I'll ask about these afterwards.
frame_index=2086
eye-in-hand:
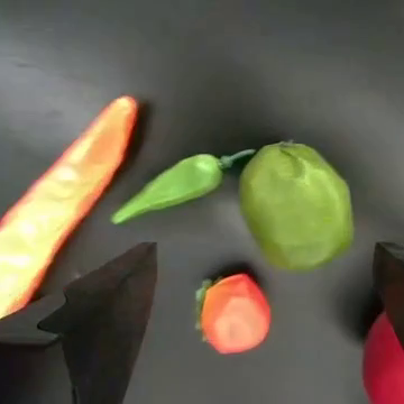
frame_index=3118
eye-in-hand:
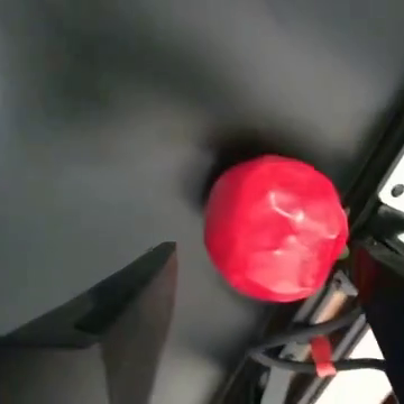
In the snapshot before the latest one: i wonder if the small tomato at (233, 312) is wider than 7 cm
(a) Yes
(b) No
(b)

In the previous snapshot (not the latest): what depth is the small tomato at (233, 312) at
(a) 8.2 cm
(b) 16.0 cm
(b)

